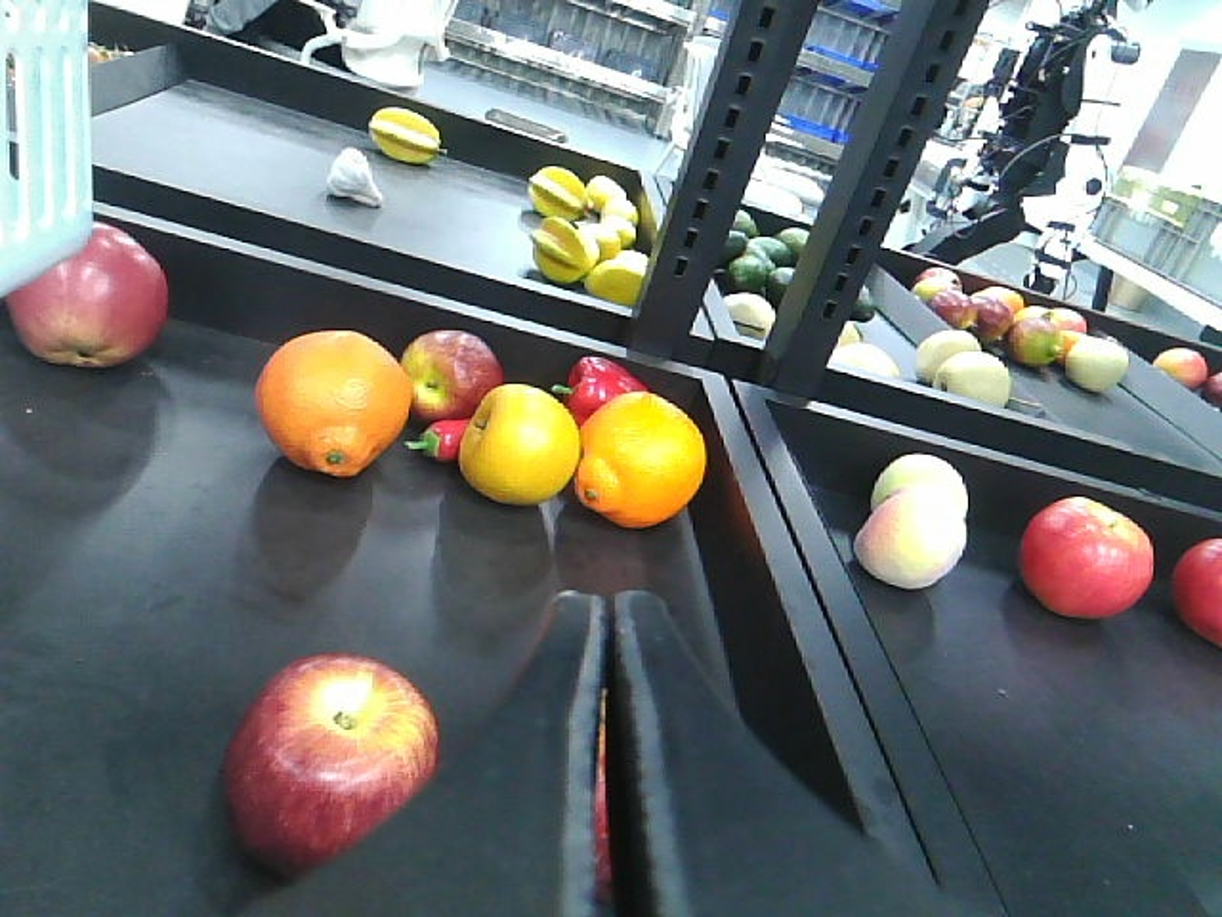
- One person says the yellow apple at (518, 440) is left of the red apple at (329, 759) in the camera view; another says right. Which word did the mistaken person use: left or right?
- Left.
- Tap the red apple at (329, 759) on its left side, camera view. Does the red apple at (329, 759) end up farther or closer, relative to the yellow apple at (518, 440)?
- Closer.
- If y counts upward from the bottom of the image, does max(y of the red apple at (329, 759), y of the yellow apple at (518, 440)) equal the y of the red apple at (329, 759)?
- No.
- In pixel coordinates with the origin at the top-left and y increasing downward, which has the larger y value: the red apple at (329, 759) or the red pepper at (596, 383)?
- The red apple.
